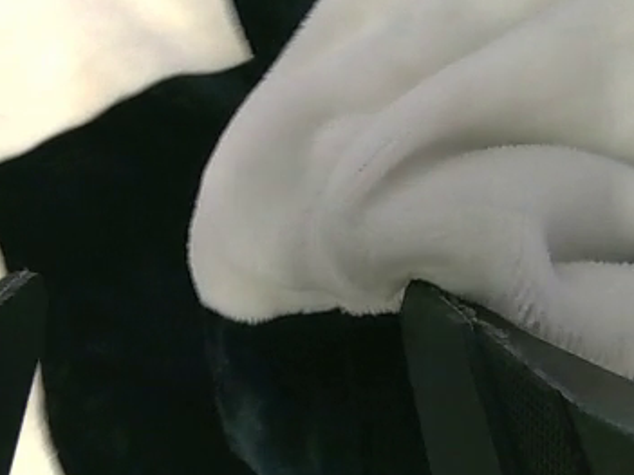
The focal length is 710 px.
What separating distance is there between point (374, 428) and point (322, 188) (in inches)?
2.27

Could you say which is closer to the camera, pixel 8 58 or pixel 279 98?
pixel 279 98

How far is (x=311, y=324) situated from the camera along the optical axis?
16.7cm

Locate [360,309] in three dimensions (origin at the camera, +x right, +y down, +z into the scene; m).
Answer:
(0.009, 0.016, 0.156)

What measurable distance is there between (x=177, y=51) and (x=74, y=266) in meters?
0.083

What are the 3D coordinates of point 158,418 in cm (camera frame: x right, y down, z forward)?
(-5.5, 6.3, 24.3)

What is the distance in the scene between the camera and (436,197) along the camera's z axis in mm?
136

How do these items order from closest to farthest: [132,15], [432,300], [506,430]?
[506,430] → [432,300] → [132,15]

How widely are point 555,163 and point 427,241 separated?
0.030 m

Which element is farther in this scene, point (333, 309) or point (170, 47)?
point (170, 47)

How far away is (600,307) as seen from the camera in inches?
5.14

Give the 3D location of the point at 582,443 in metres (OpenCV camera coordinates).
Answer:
(0.028, 0.022, 0.081)

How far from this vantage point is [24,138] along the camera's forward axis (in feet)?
0.795

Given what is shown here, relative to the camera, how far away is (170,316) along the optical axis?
0.237m

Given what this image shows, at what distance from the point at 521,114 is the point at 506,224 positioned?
0.025 metres

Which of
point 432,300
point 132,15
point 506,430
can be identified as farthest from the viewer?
point 132,15

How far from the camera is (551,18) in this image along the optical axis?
14.8 centimetres

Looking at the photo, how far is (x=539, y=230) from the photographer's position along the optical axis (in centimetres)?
13.5

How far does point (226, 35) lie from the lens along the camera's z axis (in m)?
0.228

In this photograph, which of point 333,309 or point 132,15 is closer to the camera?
point 333,309

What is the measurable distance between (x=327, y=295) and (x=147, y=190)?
101 mm

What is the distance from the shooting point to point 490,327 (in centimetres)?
11.8

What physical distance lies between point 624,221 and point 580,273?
0.060 ft
